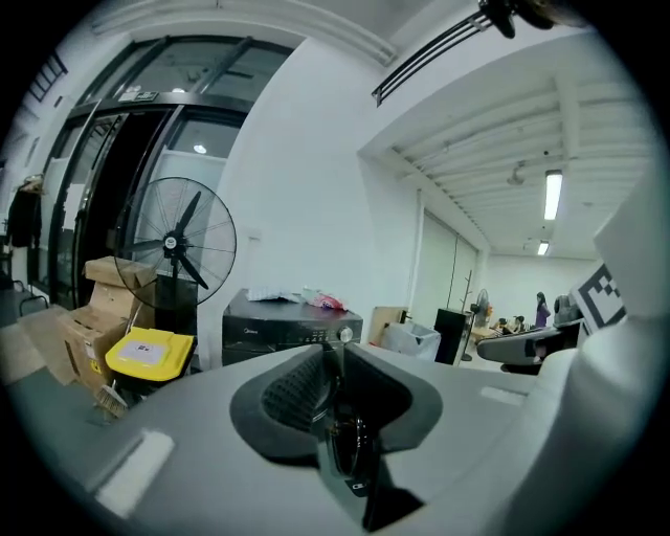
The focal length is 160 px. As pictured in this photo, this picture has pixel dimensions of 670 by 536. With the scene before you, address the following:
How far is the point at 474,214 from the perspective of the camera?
2520 mm

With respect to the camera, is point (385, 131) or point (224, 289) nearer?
point (224, 289)

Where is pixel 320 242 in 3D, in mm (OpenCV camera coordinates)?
(-128, -229, 1401)

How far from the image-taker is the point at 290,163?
4.008 feet

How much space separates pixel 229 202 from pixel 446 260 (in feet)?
11.527

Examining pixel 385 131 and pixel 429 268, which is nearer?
pixel 385 131

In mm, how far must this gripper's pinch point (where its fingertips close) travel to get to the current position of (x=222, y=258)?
1059

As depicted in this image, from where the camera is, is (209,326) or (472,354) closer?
(209,326)

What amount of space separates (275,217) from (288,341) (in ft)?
3.299

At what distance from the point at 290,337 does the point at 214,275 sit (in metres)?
0.692

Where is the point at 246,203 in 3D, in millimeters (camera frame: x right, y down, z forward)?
(-693, -504, 1096)

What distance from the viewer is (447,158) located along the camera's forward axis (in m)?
1.533

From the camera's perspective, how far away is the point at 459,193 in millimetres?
2110

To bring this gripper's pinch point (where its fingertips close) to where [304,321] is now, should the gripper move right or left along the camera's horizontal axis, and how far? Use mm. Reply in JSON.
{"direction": "left", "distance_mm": 125}

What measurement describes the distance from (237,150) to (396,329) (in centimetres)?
232.8

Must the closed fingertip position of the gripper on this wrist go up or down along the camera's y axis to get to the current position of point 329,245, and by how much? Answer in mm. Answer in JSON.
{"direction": "up", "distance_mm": 259}

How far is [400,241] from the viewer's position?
1.884 meters

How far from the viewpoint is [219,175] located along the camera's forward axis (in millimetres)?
1209

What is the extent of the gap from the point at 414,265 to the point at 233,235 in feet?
6.713

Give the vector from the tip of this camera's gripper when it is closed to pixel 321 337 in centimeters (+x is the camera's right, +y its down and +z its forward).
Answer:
(-6.1, 22.9, 49.6)

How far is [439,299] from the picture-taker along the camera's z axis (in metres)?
2.690

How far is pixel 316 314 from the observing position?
26.57 inches

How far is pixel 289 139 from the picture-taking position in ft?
3.902

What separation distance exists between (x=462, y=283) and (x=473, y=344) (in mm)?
1683

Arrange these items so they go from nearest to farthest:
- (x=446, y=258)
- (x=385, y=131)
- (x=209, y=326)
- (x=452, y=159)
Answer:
(x=209, y=326) → (x=385, y=131) → (x=452, y=159) → (x=446, y=258)

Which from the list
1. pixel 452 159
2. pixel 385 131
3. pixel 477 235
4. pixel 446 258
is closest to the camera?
pixel 385 131

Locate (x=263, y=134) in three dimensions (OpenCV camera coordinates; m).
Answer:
(-0.633, -1.180, 1.078)
